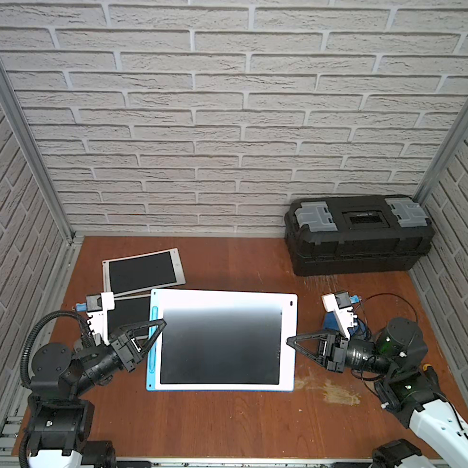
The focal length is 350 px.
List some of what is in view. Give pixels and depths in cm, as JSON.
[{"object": "black plastic toolbox", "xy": [363, 234], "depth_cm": 100.1}]
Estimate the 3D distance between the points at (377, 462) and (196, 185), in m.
0.88
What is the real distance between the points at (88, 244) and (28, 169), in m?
0.30
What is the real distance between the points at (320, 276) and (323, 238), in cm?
17.4
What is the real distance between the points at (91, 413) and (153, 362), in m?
0.13
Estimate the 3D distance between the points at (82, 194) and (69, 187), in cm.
4.2
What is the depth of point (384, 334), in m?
0.59
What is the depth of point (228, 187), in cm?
112.4
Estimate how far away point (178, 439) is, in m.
0.81
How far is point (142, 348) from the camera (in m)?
0.61
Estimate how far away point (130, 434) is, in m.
0.82
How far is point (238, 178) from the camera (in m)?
1.10
